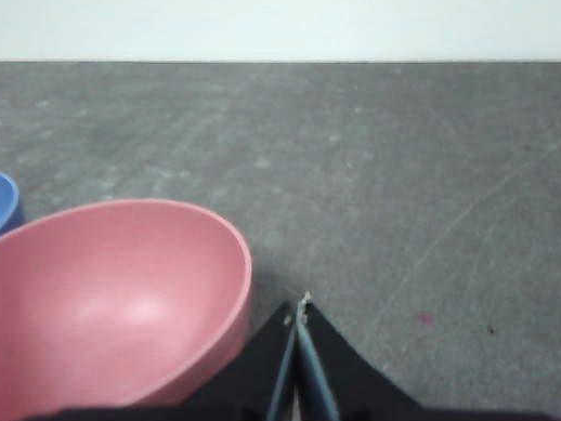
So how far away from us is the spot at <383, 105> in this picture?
590 millimetres.

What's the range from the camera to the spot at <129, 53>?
832 millimetres.

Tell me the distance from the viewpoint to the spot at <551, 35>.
675 millimetres.

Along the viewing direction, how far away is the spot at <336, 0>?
715 millimetres.

